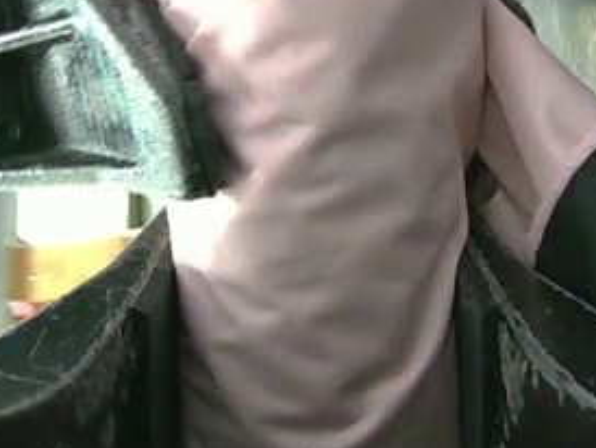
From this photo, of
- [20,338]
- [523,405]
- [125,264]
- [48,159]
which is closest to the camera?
[523,405]

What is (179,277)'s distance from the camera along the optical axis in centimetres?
11.2

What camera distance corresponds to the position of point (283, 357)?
10.3 centimetres

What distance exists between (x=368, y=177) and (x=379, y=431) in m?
0.030

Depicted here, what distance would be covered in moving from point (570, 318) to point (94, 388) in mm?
49

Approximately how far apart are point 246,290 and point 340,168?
18 mm

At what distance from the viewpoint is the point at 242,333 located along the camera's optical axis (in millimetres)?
104

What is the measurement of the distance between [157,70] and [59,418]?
0.163 ft

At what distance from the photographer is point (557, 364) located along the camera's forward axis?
78mm

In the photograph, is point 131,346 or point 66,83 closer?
point 131,346

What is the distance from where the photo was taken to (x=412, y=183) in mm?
100

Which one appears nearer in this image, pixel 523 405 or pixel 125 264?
pixel 523 405

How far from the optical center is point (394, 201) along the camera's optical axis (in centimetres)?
10.0

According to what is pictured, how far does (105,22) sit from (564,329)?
0.210 feet

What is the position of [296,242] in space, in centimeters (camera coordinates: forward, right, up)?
(10.0, 0.0, -0.2)

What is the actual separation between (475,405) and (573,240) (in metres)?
0.027

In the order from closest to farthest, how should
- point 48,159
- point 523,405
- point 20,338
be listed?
point 523,405 → point 20,338 → point 48,159

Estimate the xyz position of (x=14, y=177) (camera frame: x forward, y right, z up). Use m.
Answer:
(0.145, -0.048, 0.008)

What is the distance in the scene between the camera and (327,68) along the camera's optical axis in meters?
0.094

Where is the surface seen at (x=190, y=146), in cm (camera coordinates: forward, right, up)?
(9.9, -1.2, 0.9)

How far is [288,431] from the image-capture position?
4.15 inches

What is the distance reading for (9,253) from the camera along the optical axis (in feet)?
11.190
